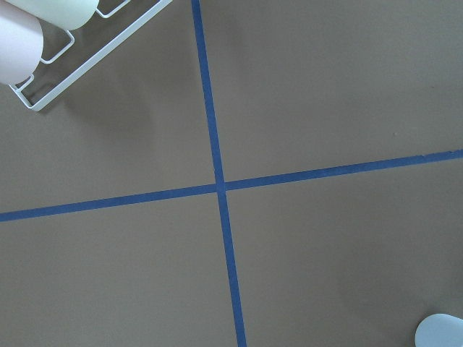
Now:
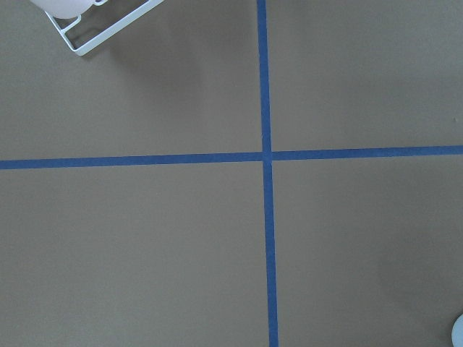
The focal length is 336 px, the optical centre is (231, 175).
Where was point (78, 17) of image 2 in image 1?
[31, 76]
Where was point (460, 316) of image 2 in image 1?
[421, 322]
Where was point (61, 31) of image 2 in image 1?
[17, 91]
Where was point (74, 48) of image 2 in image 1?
[31, 104]
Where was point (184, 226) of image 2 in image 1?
[149, 262]
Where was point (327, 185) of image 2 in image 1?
[280, 209]
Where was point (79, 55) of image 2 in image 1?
[35, 111]
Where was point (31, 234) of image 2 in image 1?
[5, 284]
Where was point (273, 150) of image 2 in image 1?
[225, 180]
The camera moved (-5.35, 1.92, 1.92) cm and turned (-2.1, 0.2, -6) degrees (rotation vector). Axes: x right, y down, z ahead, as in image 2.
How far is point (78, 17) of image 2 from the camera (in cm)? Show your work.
In image 1: (31, 76)
Lens distortion: small
Corrected for the turn = (31, 76) rotated by (2.1, -0.2, 6) degrees = (39, 41)
Disparity in x = 39 - 78 = -39 px
Pixels from centre = 39 - 231 = -192 px
Depth = (focal length × move right - pixels from centre × move ahead) / disparity = (336 × (-5.35) - (-192) × 1.92) / (-39) = (-1797.6 - (-368.64)) / (-39) = -1428.96 / (-39) = 36.6 cm
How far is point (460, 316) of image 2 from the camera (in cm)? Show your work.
In image 1: (421, 322)
Lens distortion: small
Corrected for the turn = (421, 322) rotated by (2.1, -0.2, 6) degrees = (401, 326)
Disparity in x = 401 - 460 = -59 px
Pixels from centre = 401 - 231 = 170 px
Depth = (focal length × move right - pixels from centre × move ahead) / disparity = (336 × (-5.35) - 170 × 1.92) / (-59) = (-1797.6 - 326.4) / (-59) = -2124 / (-59) = 36.0 cm
